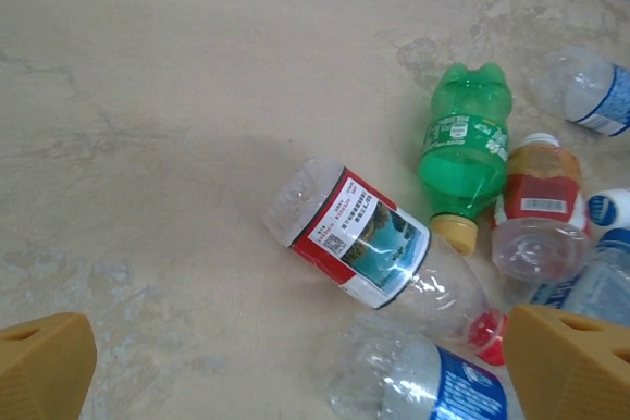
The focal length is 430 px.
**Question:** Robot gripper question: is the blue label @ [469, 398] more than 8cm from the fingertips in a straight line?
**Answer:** yep

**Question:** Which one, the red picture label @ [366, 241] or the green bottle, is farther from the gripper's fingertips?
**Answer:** the green bottle

